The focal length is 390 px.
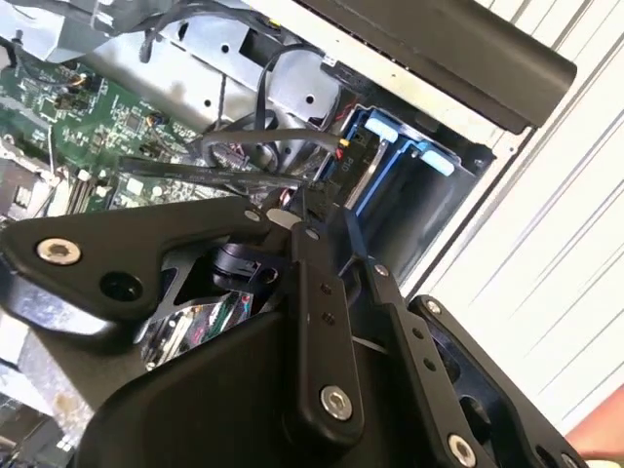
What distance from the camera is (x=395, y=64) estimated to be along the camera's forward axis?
6.49 inches

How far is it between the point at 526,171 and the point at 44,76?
42.8 cm

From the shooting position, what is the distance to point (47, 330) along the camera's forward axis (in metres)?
0.065

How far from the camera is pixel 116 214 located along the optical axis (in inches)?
3.26

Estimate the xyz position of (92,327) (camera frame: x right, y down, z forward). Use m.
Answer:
(-0.036, 0.016, 0.063)

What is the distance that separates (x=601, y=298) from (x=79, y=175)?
0.485 meters

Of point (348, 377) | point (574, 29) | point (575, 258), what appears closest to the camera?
point (348, 377)

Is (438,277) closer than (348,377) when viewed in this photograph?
No

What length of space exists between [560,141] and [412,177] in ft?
0.421

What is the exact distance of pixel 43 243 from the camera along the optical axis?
2.66 inches

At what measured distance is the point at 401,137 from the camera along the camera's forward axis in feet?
0.699

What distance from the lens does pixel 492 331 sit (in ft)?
1.232

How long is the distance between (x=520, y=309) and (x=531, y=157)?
0.471 ft

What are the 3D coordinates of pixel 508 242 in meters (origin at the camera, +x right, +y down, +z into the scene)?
(0.180, 0.008, 0.349)

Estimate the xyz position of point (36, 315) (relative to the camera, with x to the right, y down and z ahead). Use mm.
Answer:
(-46, 14, 64)

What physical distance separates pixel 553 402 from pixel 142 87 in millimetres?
502

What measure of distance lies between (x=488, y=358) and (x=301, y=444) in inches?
2.48

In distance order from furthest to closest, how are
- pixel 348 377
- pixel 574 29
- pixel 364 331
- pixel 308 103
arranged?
pixel 574 29 > pixel 308 103 > pixel 364 331 > pixel 348 377

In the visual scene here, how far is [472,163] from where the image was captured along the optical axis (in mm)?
185

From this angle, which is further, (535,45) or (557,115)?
(557,115)

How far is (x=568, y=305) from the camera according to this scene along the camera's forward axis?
0.357 m

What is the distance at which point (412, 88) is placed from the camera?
0.547ft

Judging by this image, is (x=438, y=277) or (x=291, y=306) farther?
(x=438, y=277)
